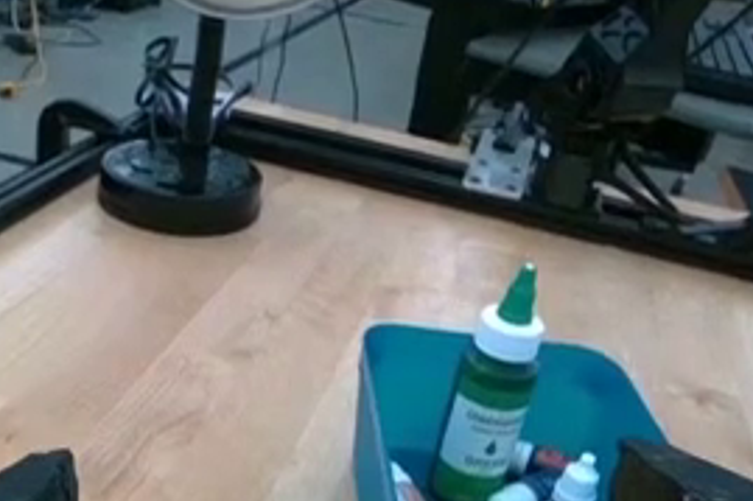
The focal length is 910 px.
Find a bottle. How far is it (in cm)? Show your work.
Position in the image: (499, 370)
Opposite edges: (456, 376), (529, 396)
Span in the image = √((529 - 456)² + (396 - 376)²) = 76 px
Real span ≈ 3.1 cm
Depth = focal length · real span / span in the image = 910 · 3.1 / 76 = 37.1 cm
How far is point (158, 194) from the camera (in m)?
0.66
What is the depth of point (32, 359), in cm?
49.9
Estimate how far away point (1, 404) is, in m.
0.46
